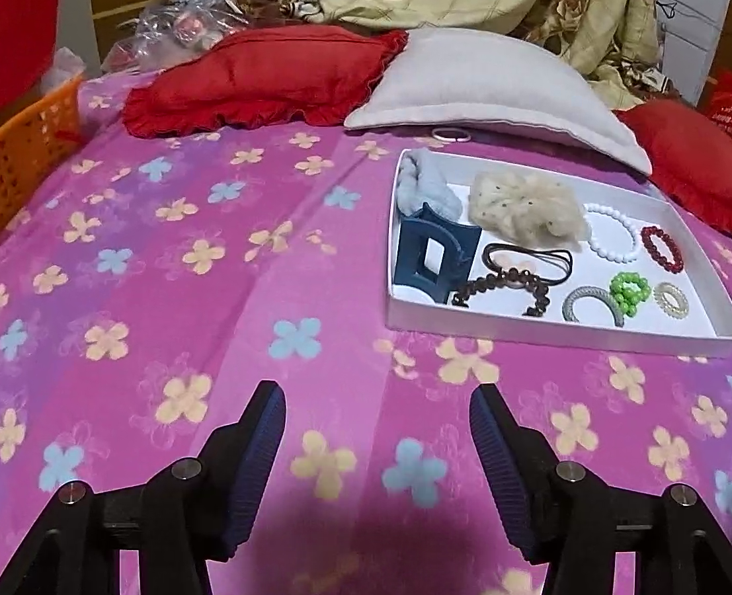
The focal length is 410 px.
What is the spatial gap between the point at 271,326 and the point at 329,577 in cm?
16.7

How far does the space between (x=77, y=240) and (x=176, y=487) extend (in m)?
0.37

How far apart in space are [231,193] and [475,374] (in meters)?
0.29

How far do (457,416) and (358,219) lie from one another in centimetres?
19.7

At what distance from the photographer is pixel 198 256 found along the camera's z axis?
320mm

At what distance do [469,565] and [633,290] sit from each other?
26.7cm

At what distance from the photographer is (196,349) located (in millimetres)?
259

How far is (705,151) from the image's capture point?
0.44 meters

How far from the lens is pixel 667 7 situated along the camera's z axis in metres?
0.72

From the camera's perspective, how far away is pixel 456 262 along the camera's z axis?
269 millimetres

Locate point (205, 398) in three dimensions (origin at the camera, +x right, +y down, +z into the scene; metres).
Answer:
(-0.100, 0.063, 0.235)

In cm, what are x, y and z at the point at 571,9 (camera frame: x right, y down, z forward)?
(49.9, -70.7, 71.8)

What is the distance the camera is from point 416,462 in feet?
0.71

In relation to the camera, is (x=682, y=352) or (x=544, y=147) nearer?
(x=682, y=352)

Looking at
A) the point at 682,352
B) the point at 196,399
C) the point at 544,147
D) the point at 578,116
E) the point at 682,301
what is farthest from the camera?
the point at 544,147

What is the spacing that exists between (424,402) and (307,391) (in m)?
0.07

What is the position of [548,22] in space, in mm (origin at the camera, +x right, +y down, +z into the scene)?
(444, -678, 759)

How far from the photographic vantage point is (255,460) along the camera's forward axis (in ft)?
0.29

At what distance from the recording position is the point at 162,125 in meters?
0.47

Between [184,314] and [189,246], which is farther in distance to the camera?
[189,246]

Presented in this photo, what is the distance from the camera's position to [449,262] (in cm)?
27.0

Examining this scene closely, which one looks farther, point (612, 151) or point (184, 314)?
point (612, 151)

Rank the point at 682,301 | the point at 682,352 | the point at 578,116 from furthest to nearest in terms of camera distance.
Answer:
the point at 578,116 > the point at 682,301 > the point at 682,352
